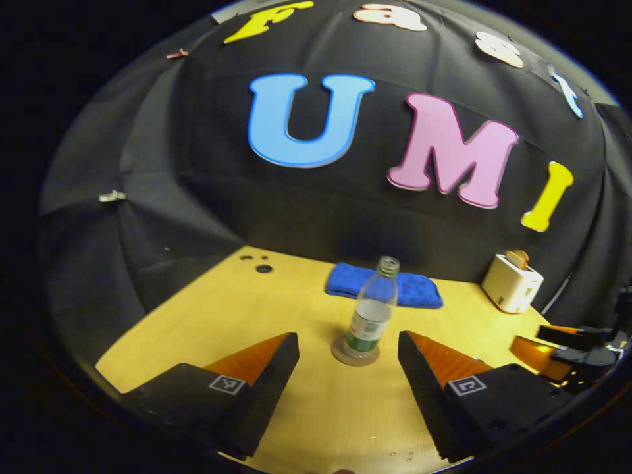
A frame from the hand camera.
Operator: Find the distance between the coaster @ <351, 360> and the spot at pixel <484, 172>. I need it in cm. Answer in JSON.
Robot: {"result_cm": 63.5}
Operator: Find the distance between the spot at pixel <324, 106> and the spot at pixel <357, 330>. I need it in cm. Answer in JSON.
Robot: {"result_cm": 57.8}
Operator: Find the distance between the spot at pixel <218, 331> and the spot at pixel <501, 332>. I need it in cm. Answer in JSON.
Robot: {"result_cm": 70.7}
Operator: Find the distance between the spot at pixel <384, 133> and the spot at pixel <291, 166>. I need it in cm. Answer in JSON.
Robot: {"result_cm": 26.3}
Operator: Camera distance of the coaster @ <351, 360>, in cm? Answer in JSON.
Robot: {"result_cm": 33.3}
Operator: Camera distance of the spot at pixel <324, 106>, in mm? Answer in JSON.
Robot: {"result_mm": 448}
